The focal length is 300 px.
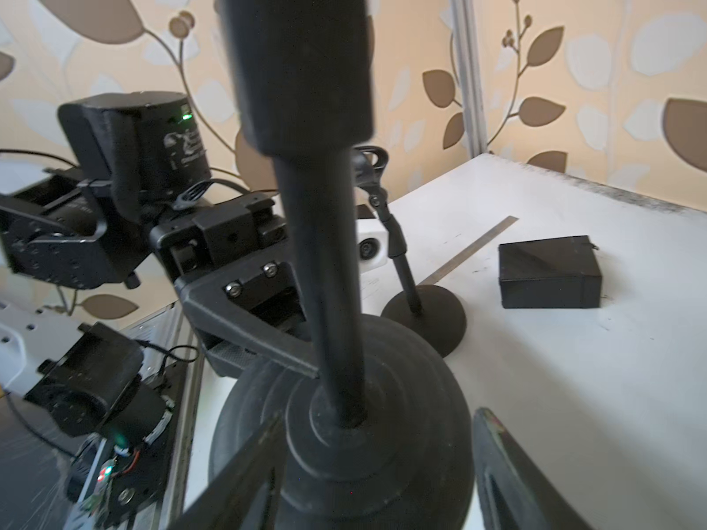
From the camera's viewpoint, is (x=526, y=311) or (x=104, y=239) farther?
(x=526, y=311)

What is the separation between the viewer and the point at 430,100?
2.169ft

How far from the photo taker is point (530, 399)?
0.896ft

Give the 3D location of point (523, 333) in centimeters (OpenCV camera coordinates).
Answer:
(19.3, 7.2, 32.4)

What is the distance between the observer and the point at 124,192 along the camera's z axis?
0.707ft

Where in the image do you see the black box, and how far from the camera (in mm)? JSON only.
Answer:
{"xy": [549, 271], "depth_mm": 319}

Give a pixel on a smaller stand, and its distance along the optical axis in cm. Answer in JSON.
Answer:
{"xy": [429, 321], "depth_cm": 37.1}

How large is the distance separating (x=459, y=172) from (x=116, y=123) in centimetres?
62.7

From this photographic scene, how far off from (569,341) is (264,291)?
30.9 centimetres

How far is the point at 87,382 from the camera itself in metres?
0.344

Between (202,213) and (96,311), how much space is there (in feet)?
2.151

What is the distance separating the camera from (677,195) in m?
0.380

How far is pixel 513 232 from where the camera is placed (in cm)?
45.3

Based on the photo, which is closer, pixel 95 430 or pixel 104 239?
pixel 104 239

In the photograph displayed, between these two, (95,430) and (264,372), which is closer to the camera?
(264,372)

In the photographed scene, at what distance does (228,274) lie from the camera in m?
0.171

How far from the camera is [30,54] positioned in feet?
1.550

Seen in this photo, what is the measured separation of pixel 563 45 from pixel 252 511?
63.8 centimetres

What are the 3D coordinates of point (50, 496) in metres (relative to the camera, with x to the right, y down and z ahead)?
(-0.376, 0.269, 0.405)
